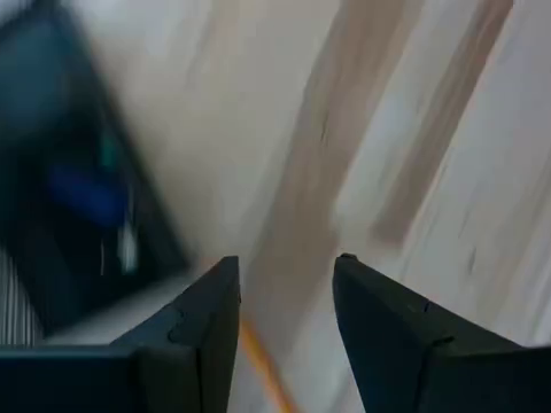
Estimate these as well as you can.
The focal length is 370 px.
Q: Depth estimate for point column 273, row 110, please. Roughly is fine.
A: Estimated at 22 centimeters.
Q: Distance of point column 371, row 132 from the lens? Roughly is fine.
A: Point column 371, row 132 sits about 22 centimeters away.
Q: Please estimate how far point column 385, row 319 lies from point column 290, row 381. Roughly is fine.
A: Somewhere around 16 centimeters.
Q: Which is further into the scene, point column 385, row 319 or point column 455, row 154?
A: Point column 455, row 154 is further.
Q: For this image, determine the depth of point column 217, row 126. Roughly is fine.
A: The camera is 22 centimeters from point column 217, row 126.
